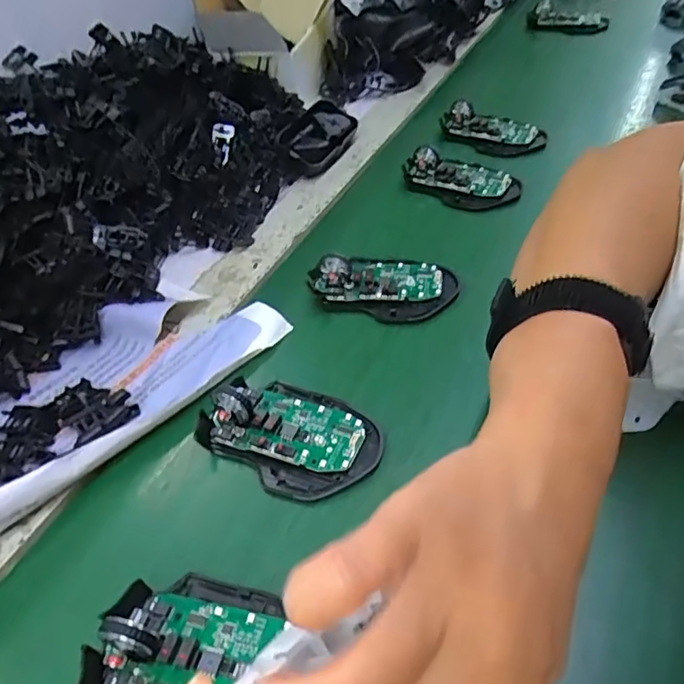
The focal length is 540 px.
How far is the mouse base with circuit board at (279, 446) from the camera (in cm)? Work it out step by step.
Opposite edges: (199, 416), (377, 467)
Physical span ≈ 11.5 cm
Span in pixels = sqrt((377 - 199)^2 + (467 - 416)^2) = 185 px
Distance = focal length * physical span / span in pixels = 540 * 11.5 / 185 = 33.6 cm
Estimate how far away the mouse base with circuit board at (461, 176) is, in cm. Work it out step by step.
Opposite edges: (403, 164), (516, 202)
Physical span ≈ 11.4 cm
Span in pixels = sqrt((516 - 403)^2 + (202 - 164)^2) = 119 px
Distance = focal length * physical span / span in pixels = 540 * 11.4 / 119 = 51.7 cm
